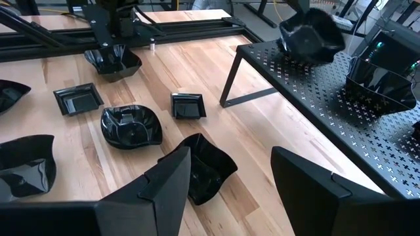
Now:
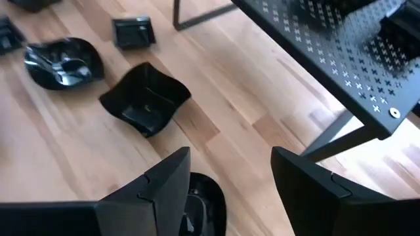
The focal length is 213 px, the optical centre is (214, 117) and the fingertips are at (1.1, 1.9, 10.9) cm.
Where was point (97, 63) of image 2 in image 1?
[156, 129]
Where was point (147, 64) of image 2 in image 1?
[199, 135]
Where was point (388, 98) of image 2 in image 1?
out of view
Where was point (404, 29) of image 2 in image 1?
out of view
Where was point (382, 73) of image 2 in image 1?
out of view
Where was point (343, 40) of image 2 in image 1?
[381, 138]
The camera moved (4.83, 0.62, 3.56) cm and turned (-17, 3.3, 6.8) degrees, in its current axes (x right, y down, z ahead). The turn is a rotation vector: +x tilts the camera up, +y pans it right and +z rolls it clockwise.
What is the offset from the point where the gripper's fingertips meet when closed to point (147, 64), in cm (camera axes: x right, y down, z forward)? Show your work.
In image 1: (199, 135)
Lens distortion: small
With the camera's turn undone = (199, 135) rotated by (17, -3.3, -6.8) degrees = (185, 74)
Parallax in x = 185 - 147 = 38 px
Pixels from centre = 185 - 214 = -29 px
Depth = (focal length * move right - pixels from centre * move ahead) / parallax = (213 * 4.83 - (-29) * 3.56) / 38 = (1028.79 - (-103.24)) / 38 = 1132.03 / 38 = 29.8 cm
Right of the camera = (x - centre x) * depth / focal length = (147 - 214) * 29.8 / 213 = -9.4 cm
Down from the camera = (y - centre y) * depth / focal length = (64 - 117) * 29.8 / 213 = -7.4 cm
From the fingertips = (right, down, depth) - fingertips = (-9.4, -7.4, 29.8) - (1.1, 1.9, 10.9) = (-10.5, -9.3, 18.9) cm
If I closed now, would that point be between the fingertips? no
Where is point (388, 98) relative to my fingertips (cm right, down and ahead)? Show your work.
In image 1: out of view, so can't triangulate
Depth by eye ≈ 19.5 cm
Right of the camera ≈ 16.1 cm
Down from the camera ≈ -1.8 cm
From the fingertips = (right, down, depth) - fingertips = (16.1, -1.8, 19.5) - (1.1, 1.9, 10.9) = (15.0, -3.7, 8.6) cm
If I closed now, would that point be between the fingertips? no
